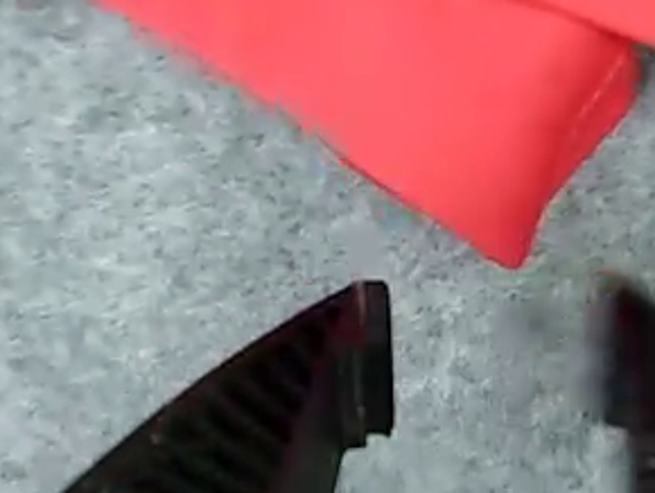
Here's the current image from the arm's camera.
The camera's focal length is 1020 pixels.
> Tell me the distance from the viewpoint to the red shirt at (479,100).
It's about 0.125 m away.
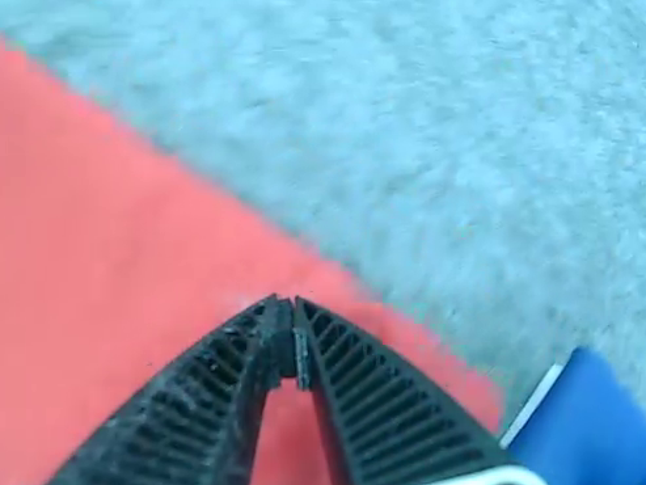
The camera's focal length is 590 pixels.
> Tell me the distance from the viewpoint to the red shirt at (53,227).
It's about 0.168 m away.
